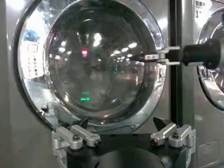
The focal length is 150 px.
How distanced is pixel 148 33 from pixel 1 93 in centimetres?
54.8

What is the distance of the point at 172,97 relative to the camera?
2.370ft

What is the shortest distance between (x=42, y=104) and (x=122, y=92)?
0.971 ft

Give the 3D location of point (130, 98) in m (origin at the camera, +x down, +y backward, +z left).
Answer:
(0.061, -0.616, -0.077)

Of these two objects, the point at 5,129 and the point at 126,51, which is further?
the point at 126,51

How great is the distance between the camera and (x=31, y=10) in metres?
0.434

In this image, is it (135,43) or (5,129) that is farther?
(135,43)

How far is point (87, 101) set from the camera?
1.831ft

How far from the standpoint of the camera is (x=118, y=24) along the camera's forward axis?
0.601 meters

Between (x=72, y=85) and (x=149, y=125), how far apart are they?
0.359m

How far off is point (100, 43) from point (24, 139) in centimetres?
41.2

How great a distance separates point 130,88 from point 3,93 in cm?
43.0

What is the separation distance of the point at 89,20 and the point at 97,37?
0.065 meters

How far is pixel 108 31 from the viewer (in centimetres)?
58.6

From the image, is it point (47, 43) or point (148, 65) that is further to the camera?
point (148, 65)

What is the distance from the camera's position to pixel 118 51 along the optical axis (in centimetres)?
60.4

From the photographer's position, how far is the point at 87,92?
0.559 m

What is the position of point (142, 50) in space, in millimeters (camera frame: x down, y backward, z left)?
(-141, -631, -131)

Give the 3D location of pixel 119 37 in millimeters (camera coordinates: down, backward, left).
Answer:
(-186, -606, -31)

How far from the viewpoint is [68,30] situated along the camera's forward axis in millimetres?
523

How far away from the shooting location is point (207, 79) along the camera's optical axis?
75.8cm
